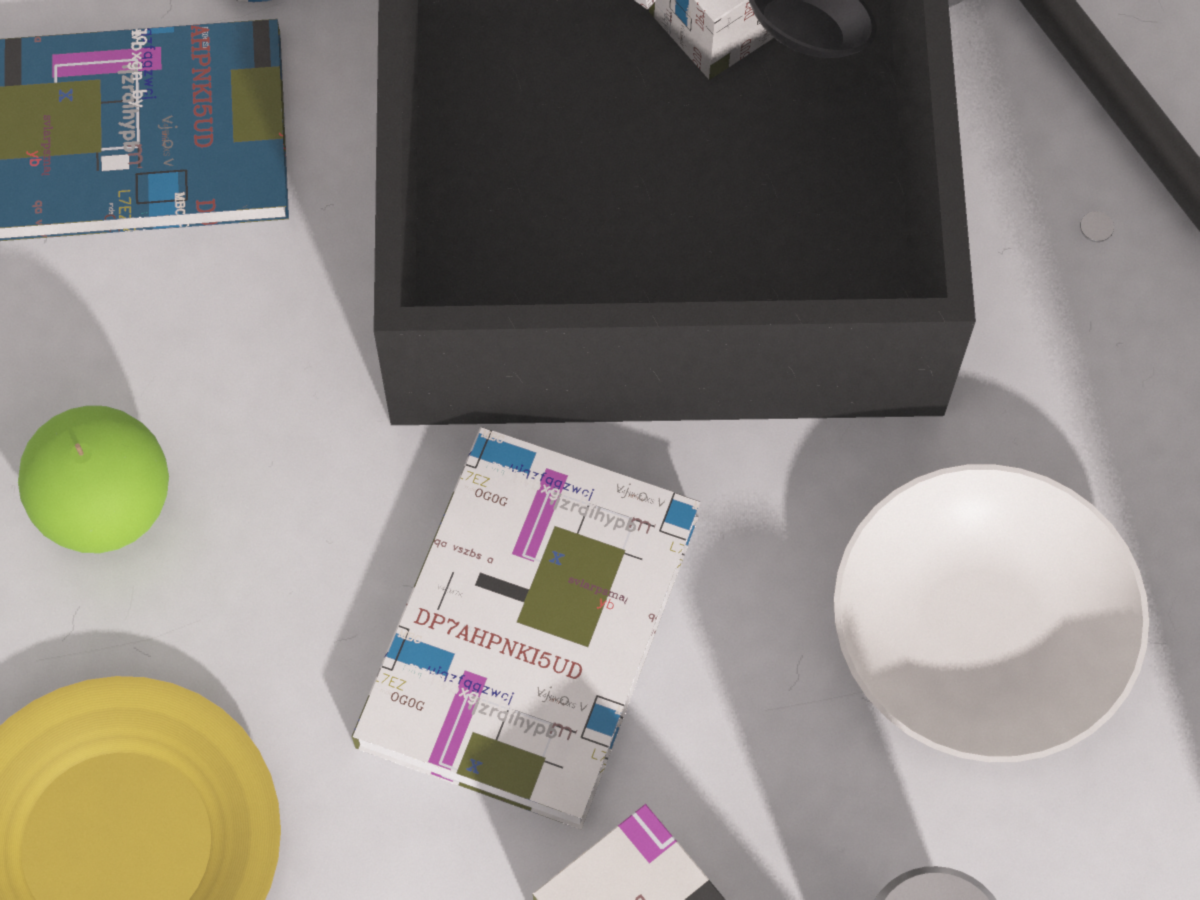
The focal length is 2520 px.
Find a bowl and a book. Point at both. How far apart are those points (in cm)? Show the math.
Bowl: at (991, 613), depth ≈ 132.0 cm
Book: at (528, 627), depth ≈ 129.5 cm
Difference in the image plane ≈ 24.2 cm
Depth difference = 132.0 - 129.5 = 2.5 cm
Distance = √(difference in the image plane² + depth difference²) = √(24.2² + 2.5²) = 24.3 cm
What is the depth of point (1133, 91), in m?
1.416
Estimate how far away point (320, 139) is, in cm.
143.0
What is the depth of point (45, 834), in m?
1.272
